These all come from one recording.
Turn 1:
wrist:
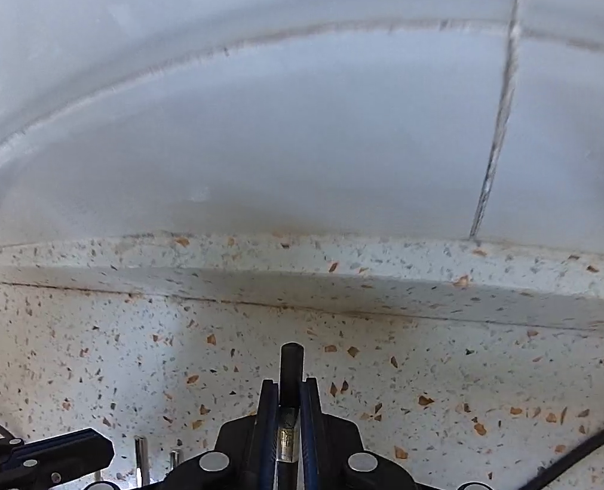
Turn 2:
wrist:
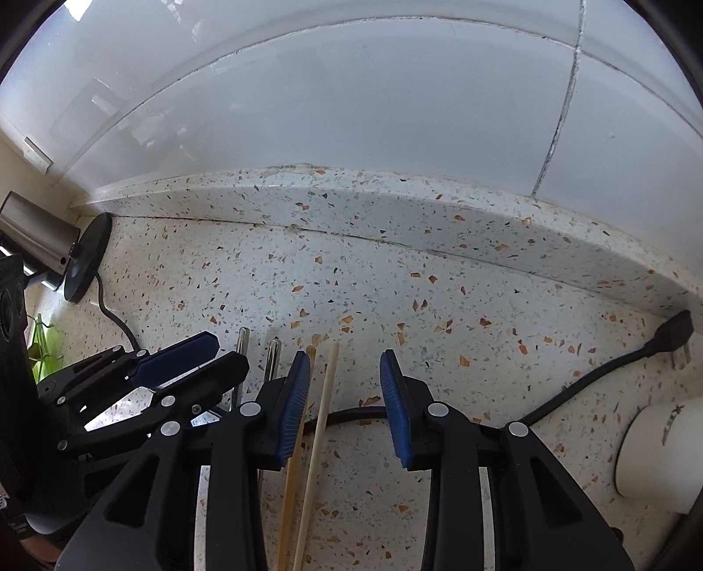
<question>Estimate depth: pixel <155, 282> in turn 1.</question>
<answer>Approximately 17.2 cm</answer>
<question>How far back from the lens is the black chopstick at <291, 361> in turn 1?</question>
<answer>Approximately 11.8 cm</answer>
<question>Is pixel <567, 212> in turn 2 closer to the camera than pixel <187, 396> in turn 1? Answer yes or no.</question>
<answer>Yes</answer>
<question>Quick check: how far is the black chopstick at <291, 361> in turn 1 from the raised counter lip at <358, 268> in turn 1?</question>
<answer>Approximately 3.9 cm</answer>
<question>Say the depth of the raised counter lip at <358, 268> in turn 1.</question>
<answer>Approximately 12.4 cm</answer>
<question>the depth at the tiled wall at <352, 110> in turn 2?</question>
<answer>Approximately 9.7 cm</answer>
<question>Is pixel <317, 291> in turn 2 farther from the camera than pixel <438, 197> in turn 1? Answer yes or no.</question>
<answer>Yes</answer>
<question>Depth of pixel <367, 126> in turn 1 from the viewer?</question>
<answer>Approximately 7.8 cm</answer>
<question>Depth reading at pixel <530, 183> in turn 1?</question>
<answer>Approximately 8.1 cm</answer>
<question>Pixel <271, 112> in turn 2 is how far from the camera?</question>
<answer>Approximately 10.7 cm</answer>
